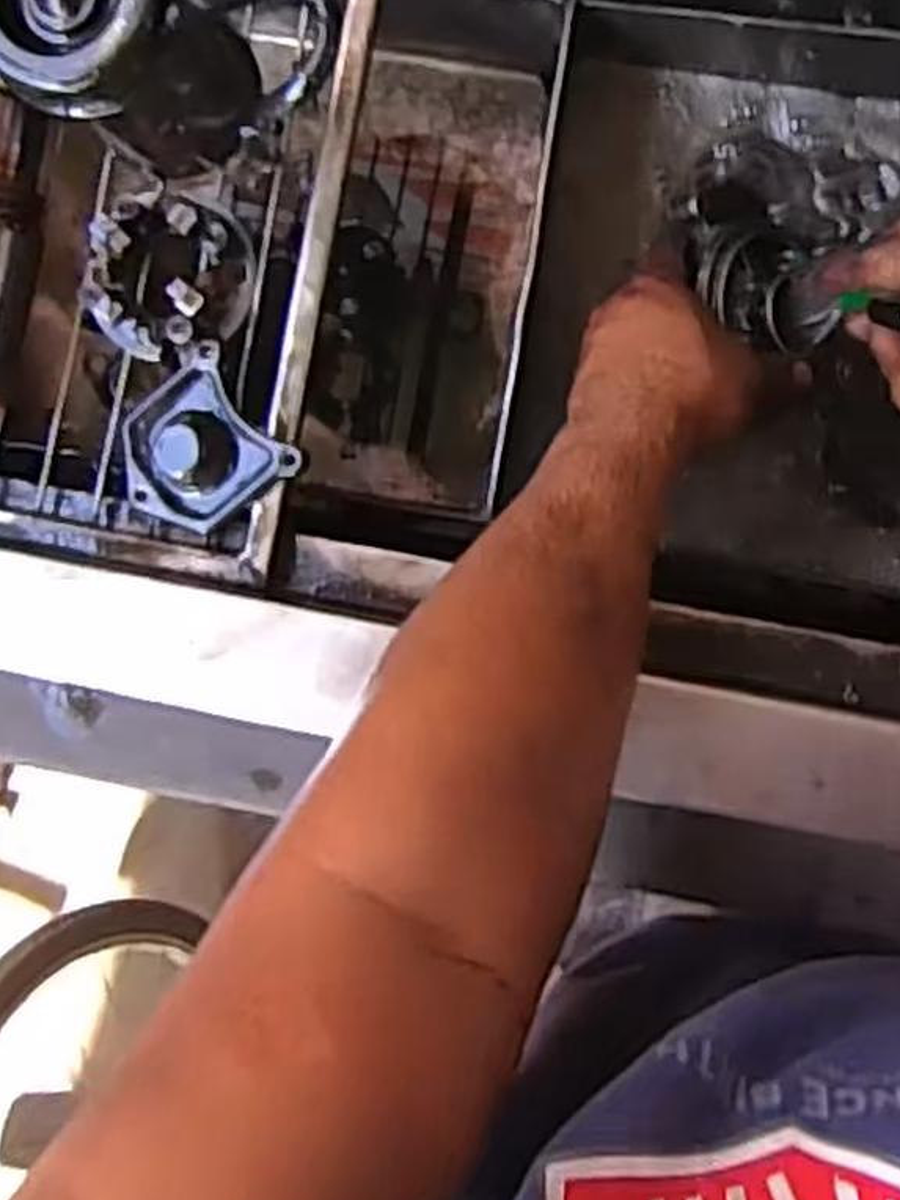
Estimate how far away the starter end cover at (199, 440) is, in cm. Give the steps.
Edges: (129, 506), (241, 416)
Physical size ≈ 6.0 cm
Size in pixels = √((241 − 129)² + (506 − 416)²) = 144 px
Focal length ≈ 1160 px
Distance = focal length × physical size / size in pixels = 1160 × 6.0 / 144 = 48.3 cm
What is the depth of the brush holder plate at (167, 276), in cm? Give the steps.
Edges: (79, 290), (255, 289)
Physical size ≈ 7.4 cm
Size in pixels = √((255 − 79)² + (290 − 289)²) = 176 px
Distance = focal length × physical size / size in pixels = 1160 × 7.4 / 176 = 48.8 cm
